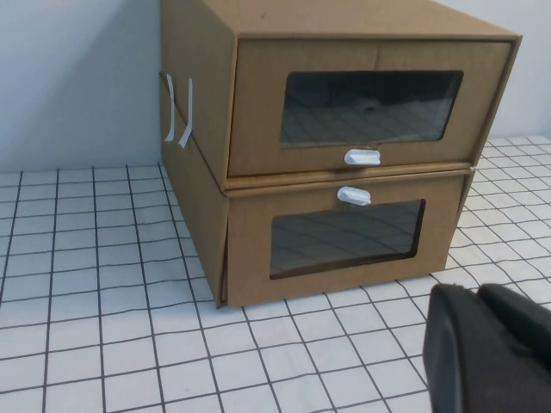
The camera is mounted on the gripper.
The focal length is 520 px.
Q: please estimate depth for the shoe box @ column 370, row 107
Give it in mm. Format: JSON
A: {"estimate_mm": 491}
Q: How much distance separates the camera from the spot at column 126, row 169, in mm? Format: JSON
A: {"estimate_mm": 783}
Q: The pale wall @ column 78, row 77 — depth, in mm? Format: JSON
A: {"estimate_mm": 725}
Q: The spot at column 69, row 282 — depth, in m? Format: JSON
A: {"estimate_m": 0.567}
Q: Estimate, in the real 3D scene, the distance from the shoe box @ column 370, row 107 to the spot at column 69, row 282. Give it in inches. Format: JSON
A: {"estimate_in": 14.3}
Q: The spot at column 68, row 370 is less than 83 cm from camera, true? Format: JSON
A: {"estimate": true}
